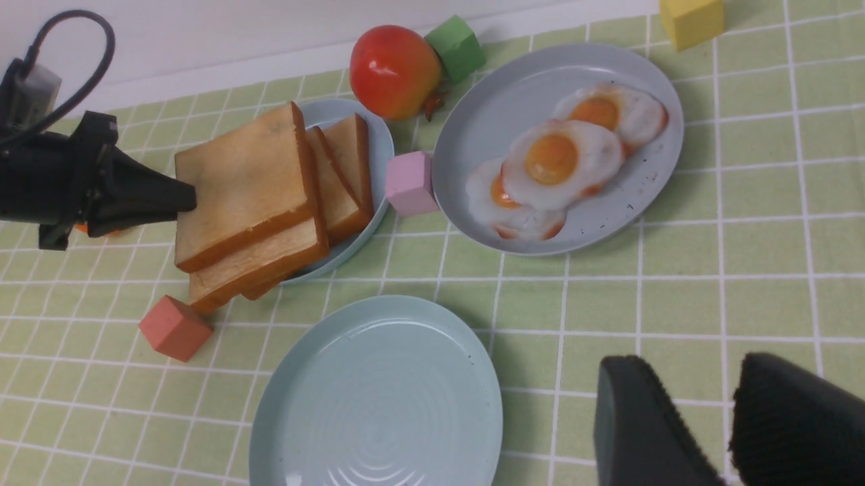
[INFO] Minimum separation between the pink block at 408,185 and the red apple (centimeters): 4
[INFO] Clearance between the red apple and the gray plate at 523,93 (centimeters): 2
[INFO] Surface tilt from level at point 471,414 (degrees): 7
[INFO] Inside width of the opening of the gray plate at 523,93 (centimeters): 17
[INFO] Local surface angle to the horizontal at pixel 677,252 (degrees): 0
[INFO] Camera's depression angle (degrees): 53
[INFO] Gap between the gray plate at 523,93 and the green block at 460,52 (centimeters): 3
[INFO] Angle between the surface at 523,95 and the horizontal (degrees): 4
